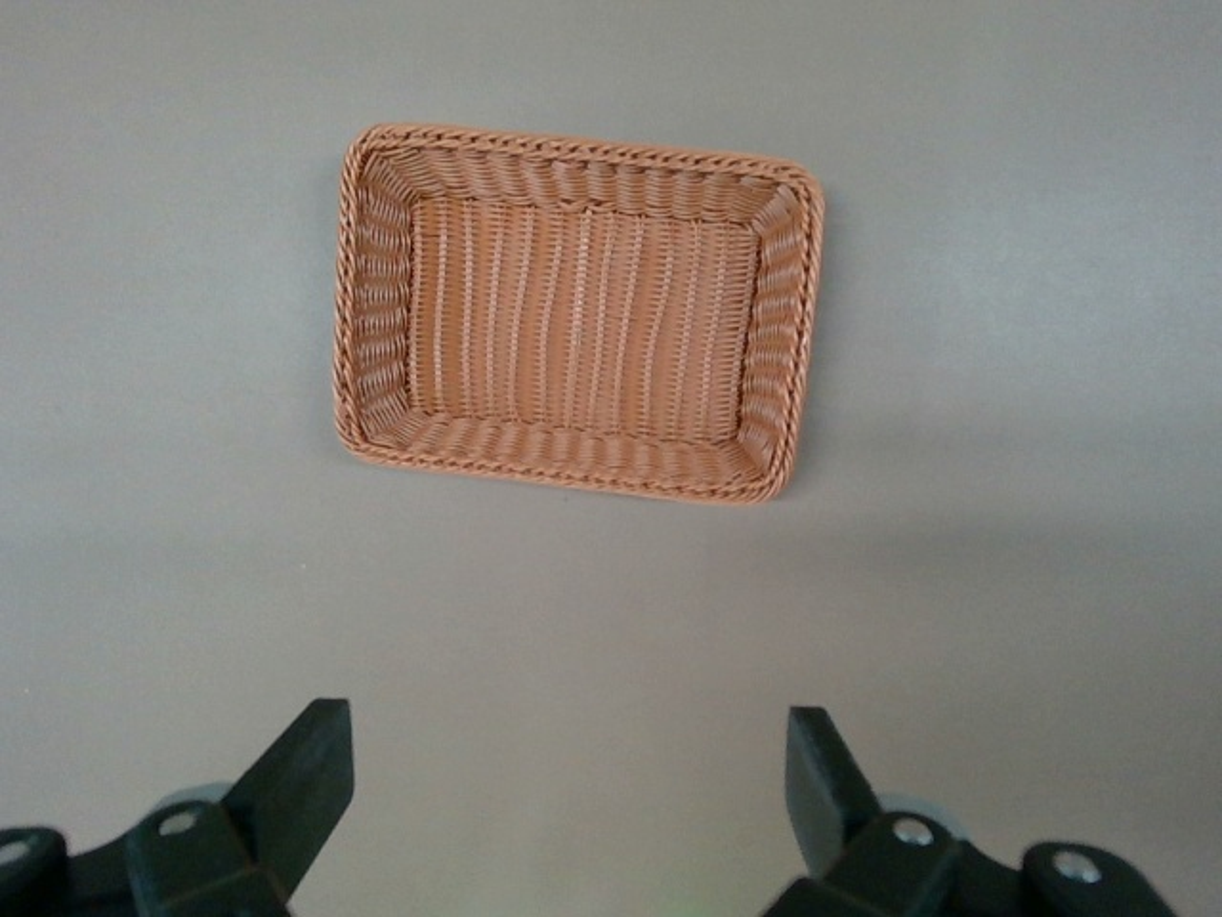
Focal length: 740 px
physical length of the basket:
344 mm
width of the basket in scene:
244 mm
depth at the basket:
588 mm
